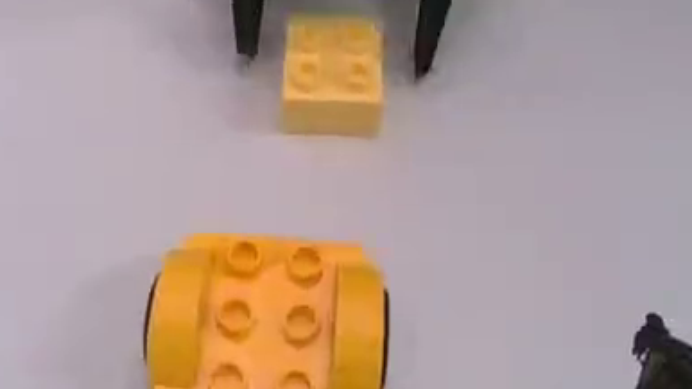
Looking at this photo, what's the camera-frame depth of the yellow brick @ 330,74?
Roughly 0.227 m.
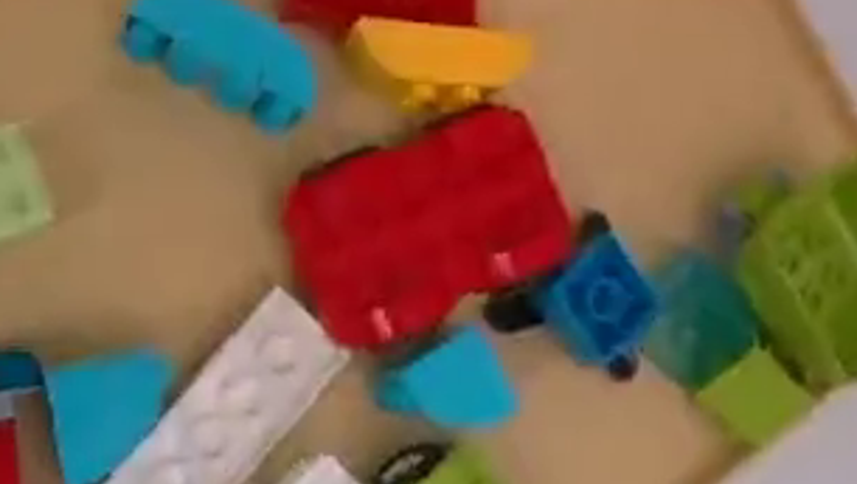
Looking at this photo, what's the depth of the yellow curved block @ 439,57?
Roughly 0.363 m.
